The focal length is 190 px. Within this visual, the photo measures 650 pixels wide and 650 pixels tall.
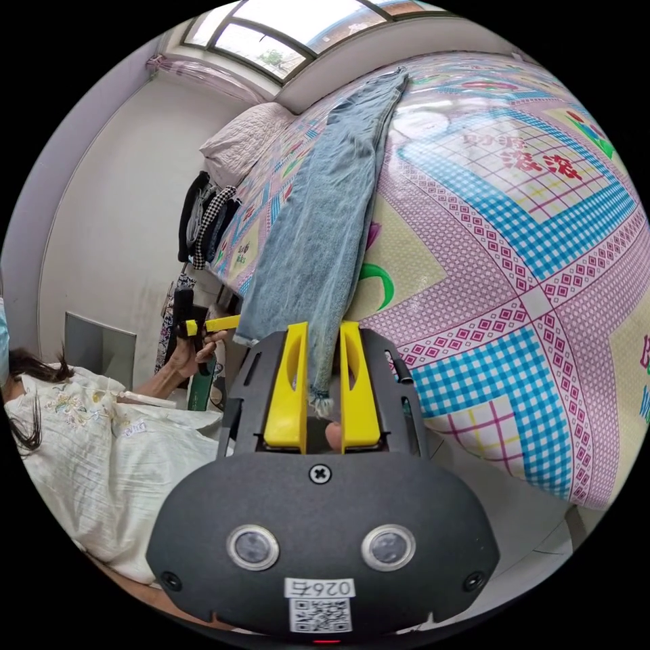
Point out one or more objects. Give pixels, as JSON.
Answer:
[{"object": "jeans", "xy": [325, 203]}, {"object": "bed", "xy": [542, 271]}]

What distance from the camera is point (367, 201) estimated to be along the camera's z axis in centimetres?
19.4

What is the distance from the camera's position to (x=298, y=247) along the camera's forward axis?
0.272 metres

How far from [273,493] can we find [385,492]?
3.1 cm

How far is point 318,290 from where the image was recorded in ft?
0.729

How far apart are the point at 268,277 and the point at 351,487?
339mm

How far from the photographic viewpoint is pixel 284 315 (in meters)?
0.263

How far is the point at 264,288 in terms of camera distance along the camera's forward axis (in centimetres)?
32.9

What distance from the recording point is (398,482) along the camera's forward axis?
0.042 metres

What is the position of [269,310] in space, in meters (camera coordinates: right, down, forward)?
(-0.087, -0.032, 0.297)

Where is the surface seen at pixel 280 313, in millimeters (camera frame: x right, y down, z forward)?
(-63, -24, 270)

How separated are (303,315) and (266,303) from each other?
10.9 cm

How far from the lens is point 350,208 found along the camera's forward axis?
8.59 inches

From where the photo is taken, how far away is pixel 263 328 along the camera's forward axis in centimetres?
30.4

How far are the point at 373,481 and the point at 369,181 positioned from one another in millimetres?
289
